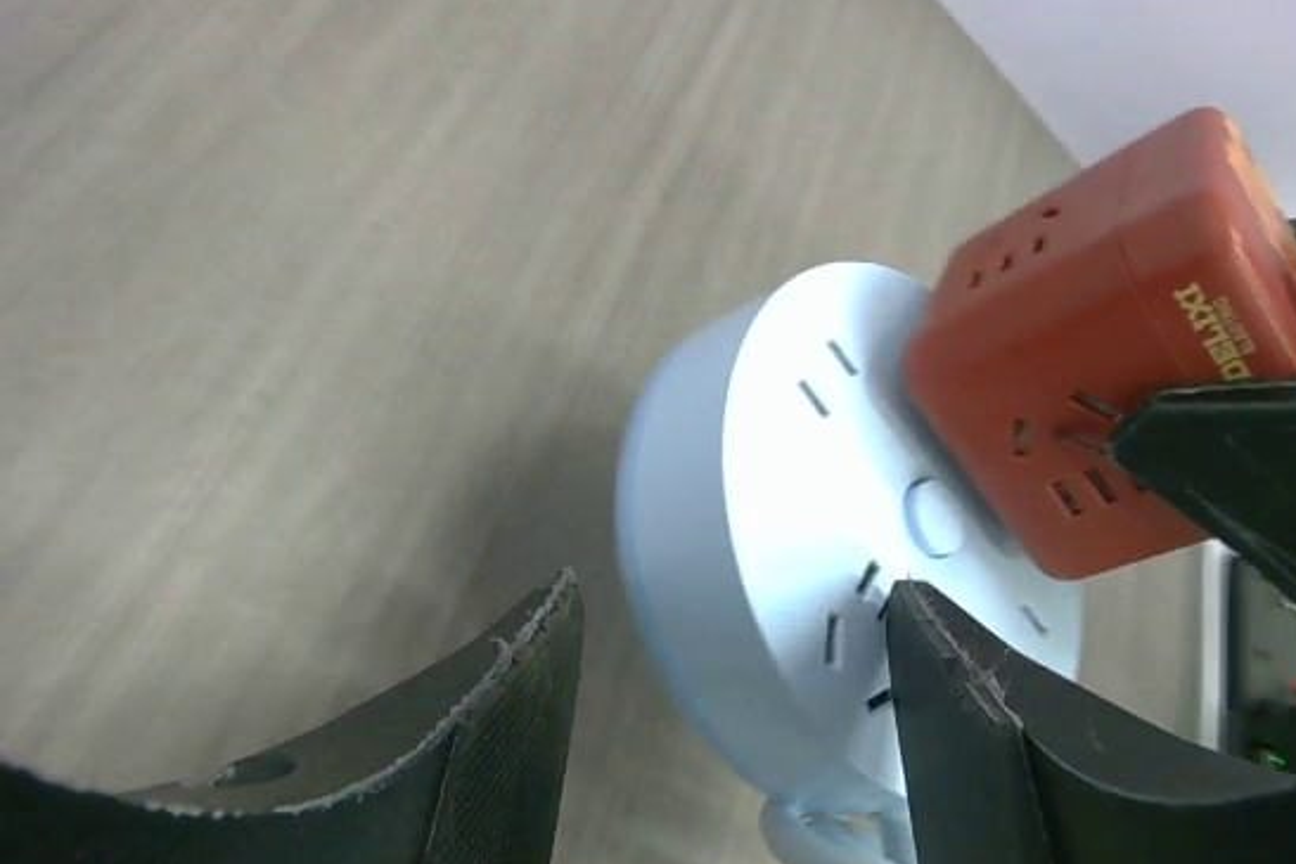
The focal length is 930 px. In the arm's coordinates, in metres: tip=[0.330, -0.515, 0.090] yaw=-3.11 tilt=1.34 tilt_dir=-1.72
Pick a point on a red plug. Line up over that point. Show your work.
Red plug: at (1155, 275)
Spot straight below the gripper: (739, 589)
Error right in the image: about 0.025 m
Error up in the image: about 0.036 m
Image right, in the arm's axes = (cos(yaw), sin(yaw)) = (cos(-3.11), sin(-3.11)) = (-1.000, -0.032)
Image up, in the arm's axes = (-sin(yaw), cos(yaw)) = (0.032, -1.000)
Move = error right * image right + error up * image up = 0.025 * (-1.000, -0.032) + 0.036 * (0.032, -1.000) = (-0.024, -0.037) m
New position = tip + move = (0.330, -0.515) + (-0.024, -0.037) = (0.306, -0.552) m
Distance to move = sqrt((-0.024)^2 + (-0.037)^2) = 0.044 m
Lined up before the move (within 0.02 m)? 0.044 >= 0.02, so no
